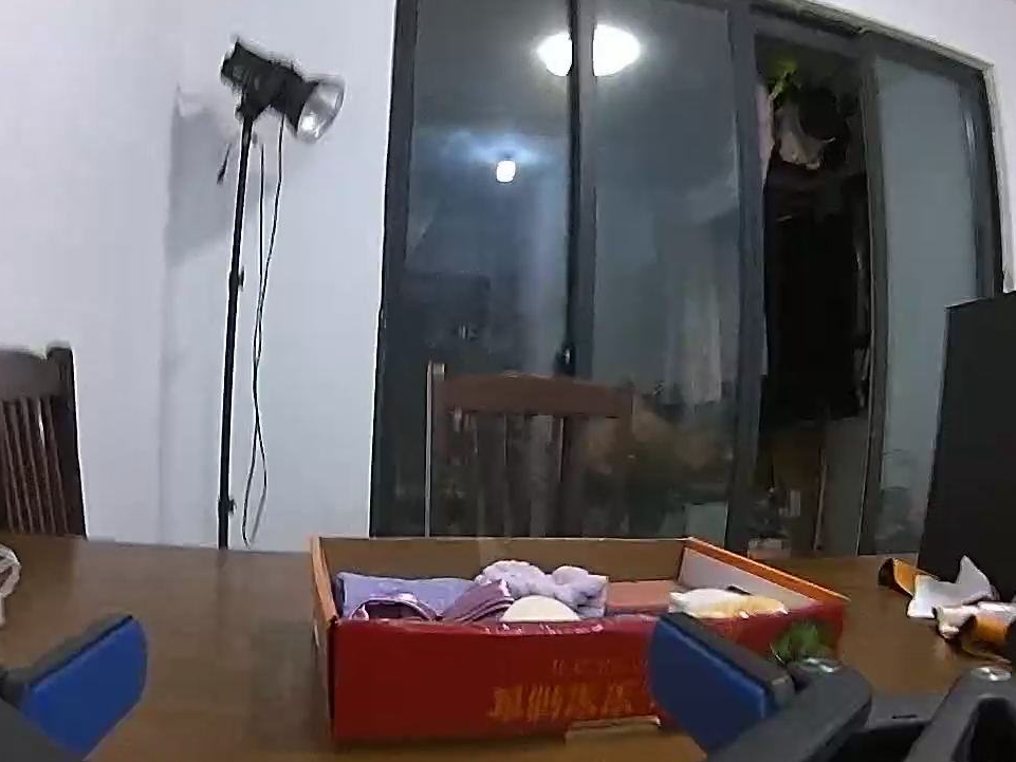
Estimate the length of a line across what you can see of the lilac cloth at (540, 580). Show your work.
True size ≈ 9.4 cm
Opposite edges: (488, 566), (605, 598)
Apparent size = √((605 − 488)² + (598 − 566)²) = 121 px
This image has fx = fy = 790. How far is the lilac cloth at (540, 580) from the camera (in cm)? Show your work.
Distance from the camera = focal length × true size ÷ apparent size = 790 × 9.4 ÷ 121 = 61.4 cm
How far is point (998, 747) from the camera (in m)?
0.067
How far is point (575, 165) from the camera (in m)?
2.289
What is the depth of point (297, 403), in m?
2.147
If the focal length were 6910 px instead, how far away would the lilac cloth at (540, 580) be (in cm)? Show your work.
Distance from the camera = focal length × true size ÷ apparent size = 6910 × 9.4 ÷ 121 = 536.8 cm
